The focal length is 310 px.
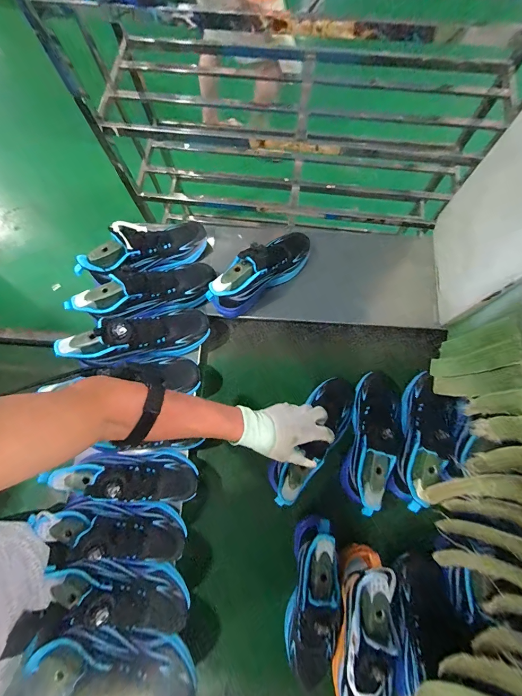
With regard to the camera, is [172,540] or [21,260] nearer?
[172,540]

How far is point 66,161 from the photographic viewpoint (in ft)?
6.47

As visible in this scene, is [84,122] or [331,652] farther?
[84,122]

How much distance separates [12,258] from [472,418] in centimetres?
213.5

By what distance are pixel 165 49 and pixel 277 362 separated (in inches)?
34.31

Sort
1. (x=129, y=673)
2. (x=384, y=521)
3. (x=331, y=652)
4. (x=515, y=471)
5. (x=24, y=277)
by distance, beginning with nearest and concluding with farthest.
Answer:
(x=515, y=471), (x=129, y=673), (x=331, y=652), (x=384, y=521), (x=24, y=277)

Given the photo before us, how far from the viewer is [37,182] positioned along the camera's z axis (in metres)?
2.00

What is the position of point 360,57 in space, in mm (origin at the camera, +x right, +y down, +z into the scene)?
(249, -727, 776)

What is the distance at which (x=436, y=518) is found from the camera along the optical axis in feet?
1.90

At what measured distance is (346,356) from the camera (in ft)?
2.29

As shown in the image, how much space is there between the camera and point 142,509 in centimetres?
58.7

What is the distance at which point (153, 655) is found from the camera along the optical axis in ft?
1.72

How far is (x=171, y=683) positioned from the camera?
0.52 metres

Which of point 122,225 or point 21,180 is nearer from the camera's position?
point 122,225

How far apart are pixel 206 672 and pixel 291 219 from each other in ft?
3.67

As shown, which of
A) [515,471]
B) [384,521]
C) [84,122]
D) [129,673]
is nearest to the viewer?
[515,471]

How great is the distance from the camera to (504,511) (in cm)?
46.8

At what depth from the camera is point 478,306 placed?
0.60m

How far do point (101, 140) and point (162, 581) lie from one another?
1105 mm

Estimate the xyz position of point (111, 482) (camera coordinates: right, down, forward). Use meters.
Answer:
(-0.252, 0.227, 0.524)

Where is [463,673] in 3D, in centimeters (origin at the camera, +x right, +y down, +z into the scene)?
(28.6, 45.9, 43.8)

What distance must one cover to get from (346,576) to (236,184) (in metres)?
1.18
